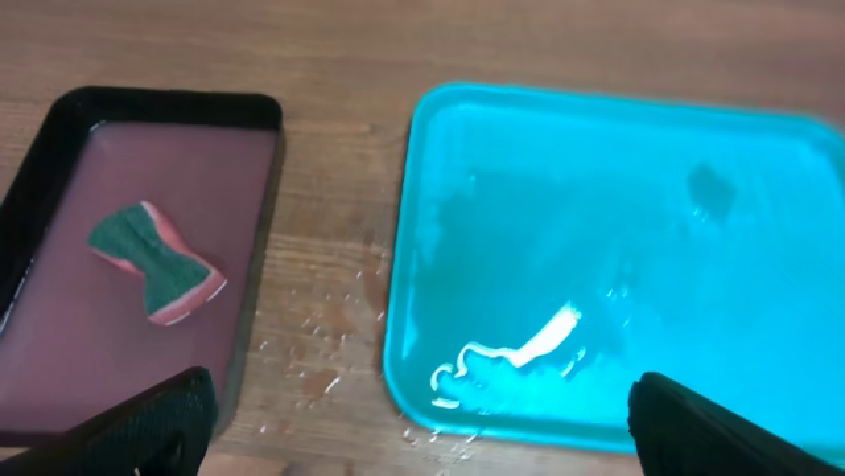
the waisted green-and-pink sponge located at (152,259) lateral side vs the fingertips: Left
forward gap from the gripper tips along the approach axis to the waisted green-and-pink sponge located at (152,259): 192 mm
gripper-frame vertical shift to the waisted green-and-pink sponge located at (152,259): Down by 73 mm
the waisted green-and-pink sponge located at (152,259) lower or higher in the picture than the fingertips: Higher
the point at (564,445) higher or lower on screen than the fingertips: Lower
